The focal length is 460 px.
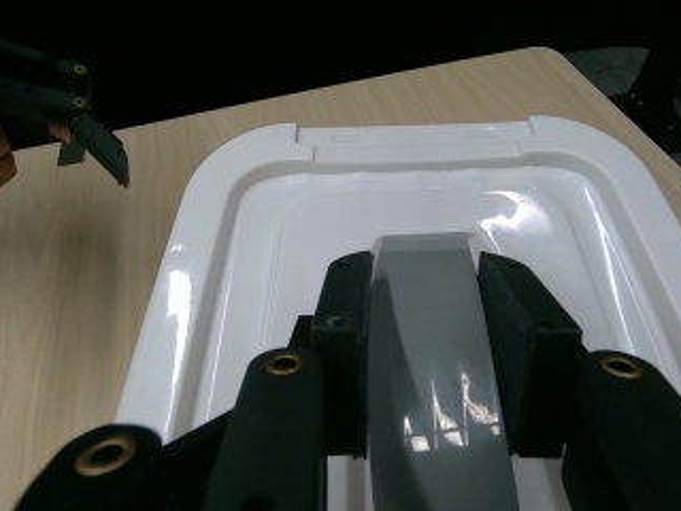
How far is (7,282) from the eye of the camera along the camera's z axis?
14.37 inches

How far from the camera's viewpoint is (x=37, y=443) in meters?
0.287

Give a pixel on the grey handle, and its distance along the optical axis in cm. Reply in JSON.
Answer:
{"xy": [439, 352], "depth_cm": 8.5}

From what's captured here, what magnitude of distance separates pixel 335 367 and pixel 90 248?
362 mm

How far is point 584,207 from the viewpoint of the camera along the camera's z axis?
162mm

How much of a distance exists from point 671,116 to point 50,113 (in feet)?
5.370

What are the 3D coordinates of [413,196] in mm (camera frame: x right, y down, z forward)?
(27, -21, 168)

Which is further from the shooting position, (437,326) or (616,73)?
(616,73)

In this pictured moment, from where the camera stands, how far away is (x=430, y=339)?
0.285 feet

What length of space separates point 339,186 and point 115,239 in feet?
0.902

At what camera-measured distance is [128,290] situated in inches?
13.80

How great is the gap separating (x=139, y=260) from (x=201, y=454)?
32.7 centimetres

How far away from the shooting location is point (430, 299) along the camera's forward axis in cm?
9.4

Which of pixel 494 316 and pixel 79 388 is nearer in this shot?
pixel 494 316

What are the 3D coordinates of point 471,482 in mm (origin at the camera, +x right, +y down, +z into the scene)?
(21, 36, 70)

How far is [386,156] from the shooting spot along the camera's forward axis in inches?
6.85

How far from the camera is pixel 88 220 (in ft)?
1.305
